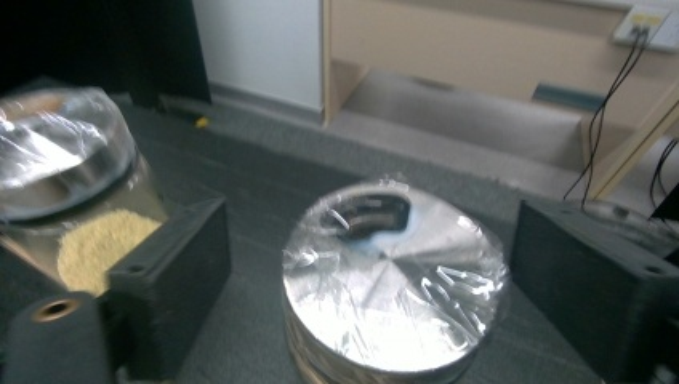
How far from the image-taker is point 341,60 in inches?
62.53

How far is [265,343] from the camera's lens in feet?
1.472

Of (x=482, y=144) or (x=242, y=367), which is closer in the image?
(x=242, y=367)

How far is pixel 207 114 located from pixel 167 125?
1174mm

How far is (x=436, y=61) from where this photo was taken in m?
1.409

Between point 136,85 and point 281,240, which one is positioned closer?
point 281,240

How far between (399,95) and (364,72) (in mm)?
280

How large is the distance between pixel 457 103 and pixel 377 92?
459 millimetres

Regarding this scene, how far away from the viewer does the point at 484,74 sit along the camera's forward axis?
136.2cm

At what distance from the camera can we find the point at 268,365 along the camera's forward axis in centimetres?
43.0

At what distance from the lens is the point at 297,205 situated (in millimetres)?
606

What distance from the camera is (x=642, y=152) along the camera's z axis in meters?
1.279

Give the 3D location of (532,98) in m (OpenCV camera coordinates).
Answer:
(0.751, -0.367, 1.350)

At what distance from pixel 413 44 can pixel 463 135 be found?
0.596m

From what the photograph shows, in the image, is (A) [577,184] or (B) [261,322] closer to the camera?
(B) [261,322]

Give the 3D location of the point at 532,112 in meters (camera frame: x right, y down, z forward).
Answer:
(1.071, -0.443, 1.926)

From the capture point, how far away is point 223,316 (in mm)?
470
